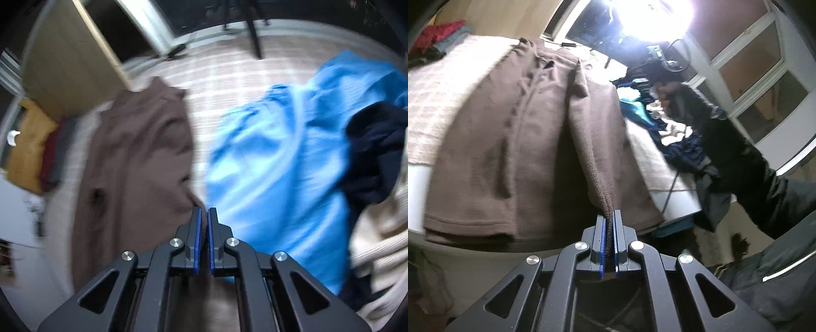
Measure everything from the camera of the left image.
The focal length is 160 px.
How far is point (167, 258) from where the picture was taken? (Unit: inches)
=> 2.4in.
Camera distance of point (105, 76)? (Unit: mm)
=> 273mm.
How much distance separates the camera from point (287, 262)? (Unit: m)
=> 0.056m.
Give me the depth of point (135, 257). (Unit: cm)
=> 6.2cm.
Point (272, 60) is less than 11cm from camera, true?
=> No.
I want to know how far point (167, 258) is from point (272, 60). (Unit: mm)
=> 299mm.
